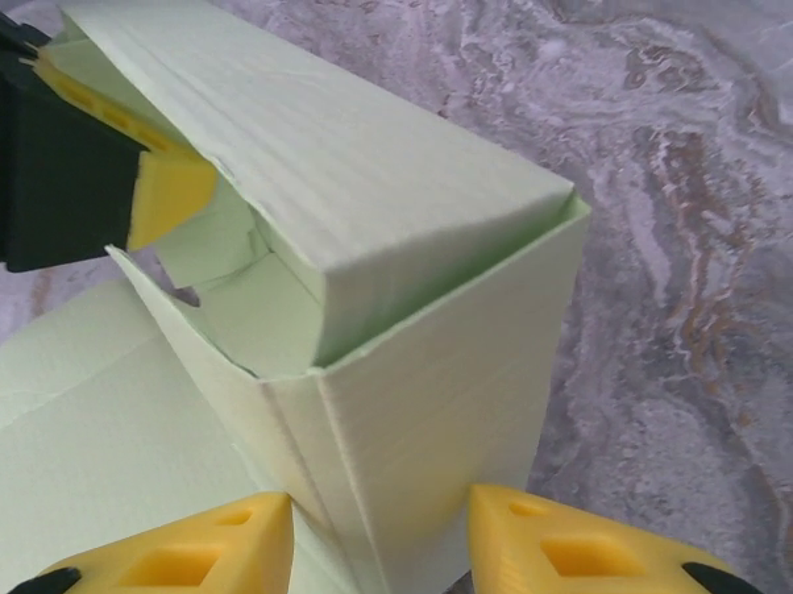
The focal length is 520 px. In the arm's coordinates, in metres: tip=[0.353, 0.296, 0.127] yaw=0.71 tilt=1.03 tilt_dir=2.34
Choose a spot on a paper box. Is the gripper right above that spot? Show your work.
Paper box: pixel (378, 262)
Spot straight below the gripper: (379, 511)
Offset right in the image ~ 0.006 m
Offset up in the image ~ 0.015 m
Image right, in the arm's axes = (cos(yaw), sin(yaw)) = (cos(0.71), sin(0.71)) = (0.758, 0.652)
Image up, in the arm's axes = (-sin(yaw), cos(yaw)) = (-0.652, 0.758)
Move = offset right * image right + offset up * image up = 0.006 * (0.758, 0.652) + 0.015 * (-0.652, 0.758) = (-0.005, 0.015) m
Target = tip + move = (0.353, 0.296) + (-0.005, 0.015) = (0.348, 0.311) m
Distance to move = sqrt((-0.005)**2 + 0.015**2) = 0.016 m
Lined up (within 0.02 m)? 0.016 < 0.02, so yes
